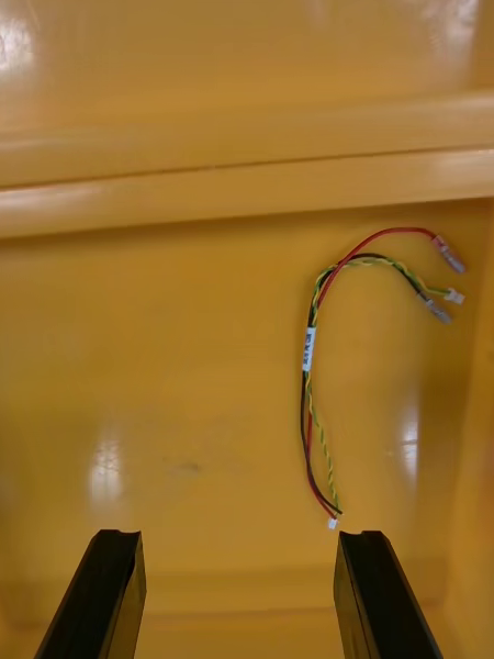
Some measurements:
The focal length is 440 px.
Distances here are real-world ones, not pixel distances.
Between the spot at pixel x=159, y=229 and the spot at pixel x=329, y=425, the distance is one hundred thirty-nine millimetres.
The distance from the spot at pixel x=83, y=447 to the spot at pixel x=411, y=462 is one hundred eighty-nine millimetres.
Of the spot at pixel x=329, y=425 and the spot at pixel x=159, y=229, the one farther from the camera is the spot at pixel x=329, y=425.
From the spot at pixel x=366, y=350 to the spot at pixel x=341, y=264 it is fifty millimetres.
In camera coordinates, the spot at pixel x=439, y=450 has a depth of two hundred forty-nine millimetres.
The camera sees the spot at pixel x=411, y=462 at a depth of two hundred fifty-two millimetres.
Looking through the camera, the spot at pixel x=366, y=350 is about two hundred twenty-six millimetres away.
